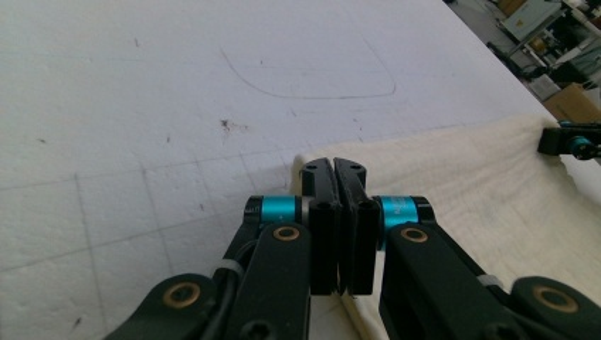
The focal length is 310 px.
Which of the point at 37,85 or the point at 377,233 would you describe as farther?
the point at 37,85

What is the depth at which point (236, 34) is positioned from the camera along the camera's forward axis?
184mm

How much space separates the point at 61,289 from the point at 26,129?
5.5 cm

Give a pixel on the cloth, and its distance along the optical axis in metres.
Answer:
(459,184), 0.200 metres

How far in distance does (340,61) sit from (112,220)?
18.4 cm

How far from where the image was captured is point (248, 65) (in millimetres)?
173

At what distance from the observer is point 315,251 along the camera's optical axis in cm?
7.9

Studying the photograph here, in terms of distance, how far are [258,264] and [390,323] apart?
0.037m

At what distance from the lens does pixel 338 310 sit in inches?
4.46

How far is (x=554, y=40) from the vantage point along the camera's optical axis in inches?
132.82

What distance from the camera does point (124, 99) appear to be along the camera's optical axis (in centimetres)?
12.4

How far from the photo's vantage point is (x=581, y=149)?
0.255 m

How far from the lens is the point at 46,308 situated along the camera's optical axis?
7.9 centimetres

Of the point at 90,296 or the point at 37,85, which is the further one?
the point at 37,85

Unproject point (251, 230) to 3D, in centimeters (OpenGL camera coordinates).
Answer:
(-1.3, -1.5, -7.9)

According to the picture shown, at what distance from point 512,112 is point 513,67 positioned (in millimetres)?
3398

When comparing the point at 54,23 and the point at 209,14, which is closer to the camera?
the point at 54,23

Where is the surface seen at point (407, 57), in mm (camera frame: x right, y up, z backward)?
(103, 109, -295)
